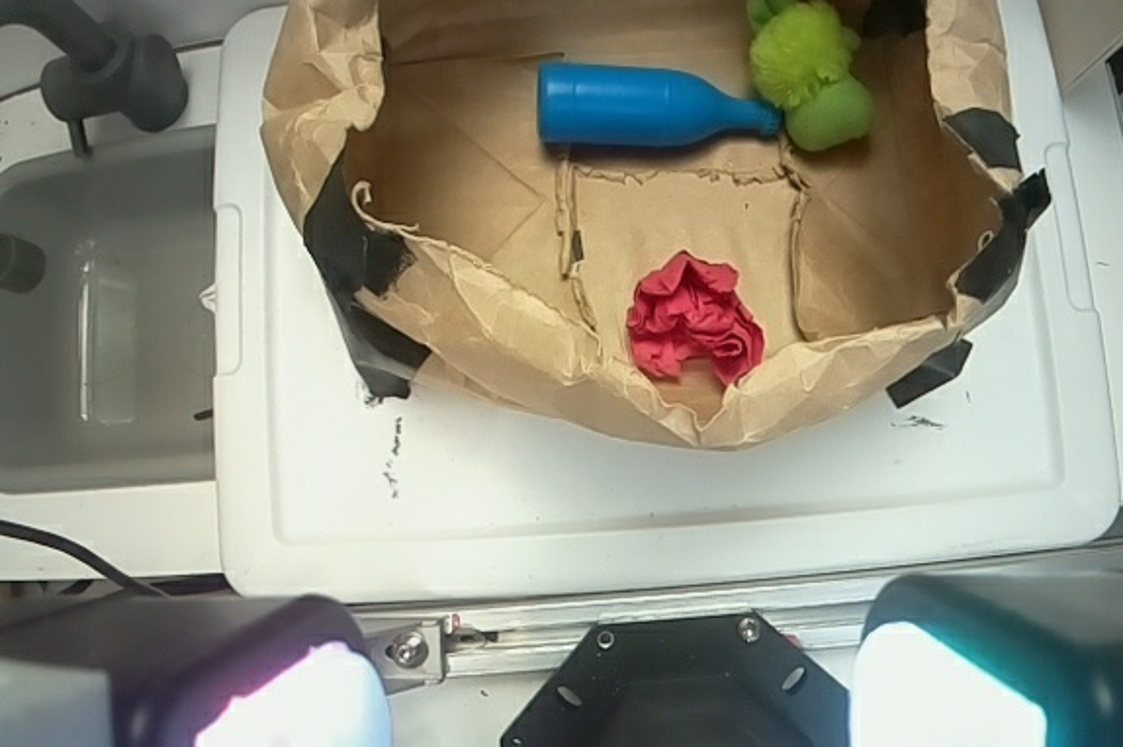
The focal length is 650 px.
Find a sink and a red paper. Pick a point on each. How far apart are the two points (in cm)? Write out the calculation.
Sink: at (100, 321), depth ≈ 30.6 cm
Red paper: at (695, 317), depth ≈ 25.6 cm
Offset in the image plane ≈ 28.6 cm
Depth offset = 30.6 − 25.6 = 5.0 cm
Straight-line distance = √(offset in the image plane² + depth offset²) = √(28.6² + 5.0²) = 29.0 cm
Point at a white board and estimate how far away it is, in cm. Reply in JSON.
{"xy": [646, 499], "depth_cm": 28.3}
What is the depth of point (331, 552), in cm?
28.1
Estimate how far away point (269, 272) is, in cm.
29.3
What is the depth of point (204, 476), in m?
0.293
